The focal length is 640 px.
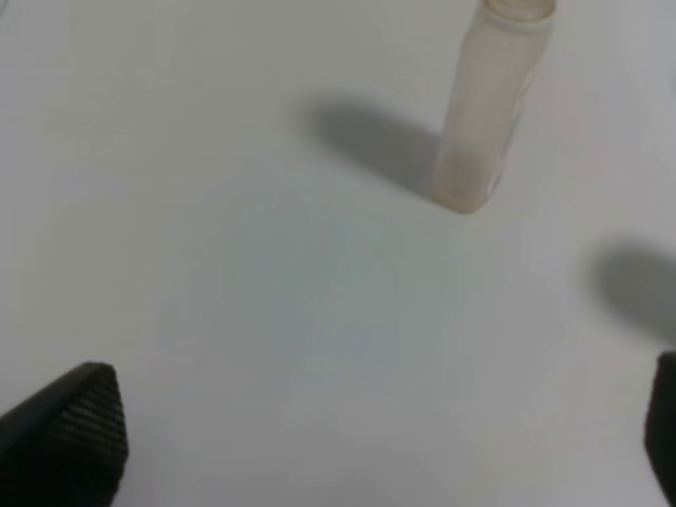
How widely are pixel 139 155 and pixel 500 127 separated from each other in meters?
0.26

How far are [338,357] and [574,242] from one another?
19.6cm

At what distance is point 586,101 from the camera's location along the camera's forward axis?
1.834 ft

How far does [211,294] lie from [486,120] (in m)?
0.21

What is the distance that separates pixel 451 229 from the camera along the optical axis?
0.46 meters

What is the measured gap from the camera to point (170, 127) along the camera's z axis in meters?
0.50

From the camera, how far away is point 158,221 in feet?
1.46

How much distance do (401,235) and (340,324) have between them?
8.7 cm

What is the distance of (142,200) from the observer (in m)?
0.46

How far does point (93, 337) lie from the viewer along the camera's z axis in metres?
0.39

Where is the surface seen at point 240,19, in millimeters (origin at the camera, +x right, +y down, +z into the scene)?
(-95, -218, 591)

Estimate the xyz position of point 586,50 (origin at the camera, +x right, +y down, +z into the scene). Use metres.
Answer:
(0.228, -0.195, 0.607)

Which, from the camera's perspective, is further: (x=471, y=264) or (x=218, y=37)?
(x=218, y=37)

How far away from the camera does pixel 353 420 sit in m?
0.37

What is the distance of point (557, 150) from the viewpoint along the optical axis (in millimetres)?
519

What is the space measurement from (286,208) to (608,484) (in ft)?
0.88

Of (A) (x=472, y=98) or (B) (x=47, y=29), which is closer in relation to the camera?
(A) (x=472, y=98)

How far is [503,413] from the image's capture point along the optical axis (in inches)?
14.92

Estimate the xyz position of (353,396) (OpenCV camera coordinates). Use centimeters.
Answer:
(0.6, 8.2, 37.8)

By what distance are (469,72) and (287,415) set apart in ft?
0.74

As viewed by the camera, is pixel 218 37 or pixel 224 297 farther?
pixel 218 37
